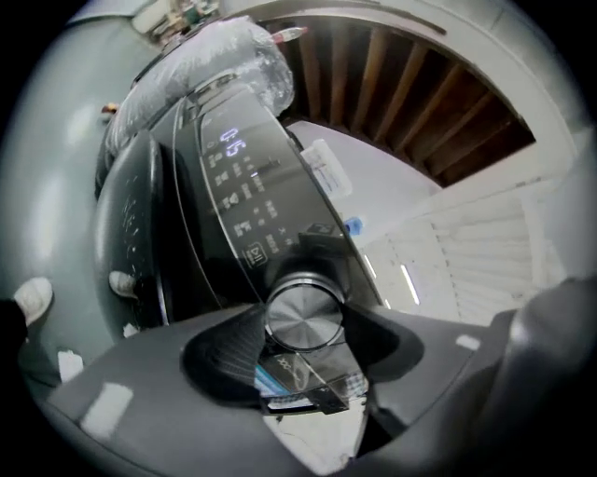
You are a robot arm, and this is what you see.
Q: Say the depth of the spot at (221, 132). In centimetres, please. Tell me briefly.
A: About 12.9 cm from the camera.
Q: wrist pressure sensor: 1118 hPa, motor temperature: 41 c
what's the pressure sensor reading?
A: 1118 hPa
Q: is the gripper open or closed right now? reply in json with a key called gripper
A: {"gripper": "open"}
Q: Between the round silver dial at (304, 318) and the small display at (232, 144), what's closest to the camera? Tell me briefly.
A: It's the round silver dial.
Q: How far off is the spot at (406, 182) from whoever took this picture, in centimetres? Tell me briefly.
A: Maybe 141.2 cm.
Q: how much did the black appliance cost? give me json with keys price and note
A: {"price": null, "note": "can't tell the price from a photo"}
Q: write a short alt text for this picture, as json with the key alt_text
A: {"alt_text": "fisheye view from a gripper reaching toward the control panel of a black appliance, with wooden slats in the background"}
